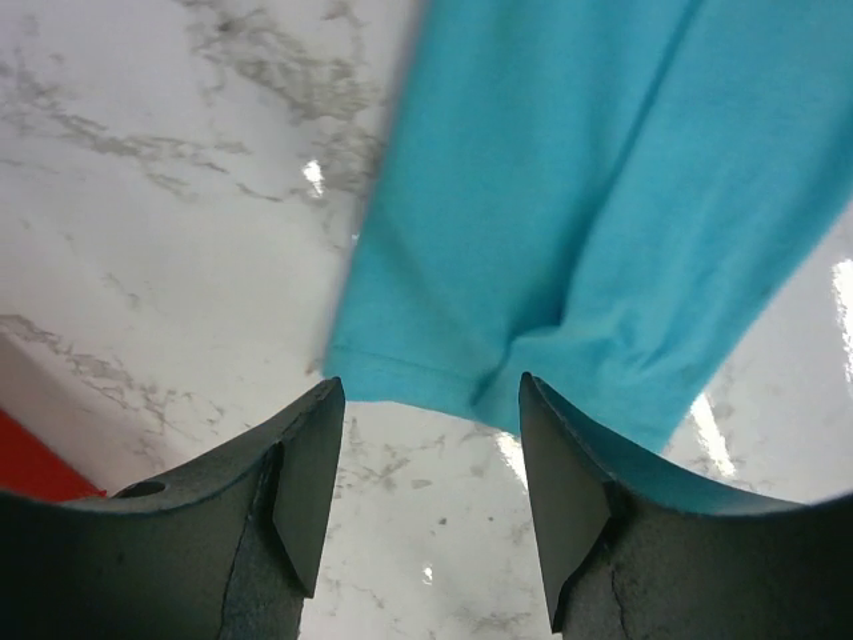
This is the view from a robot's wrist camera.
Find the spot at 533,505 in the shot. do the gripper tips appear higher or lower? higher
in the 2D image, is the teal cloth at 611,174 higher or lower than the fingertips higher
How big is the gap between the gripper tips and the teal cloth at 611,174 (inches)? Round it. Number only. 5
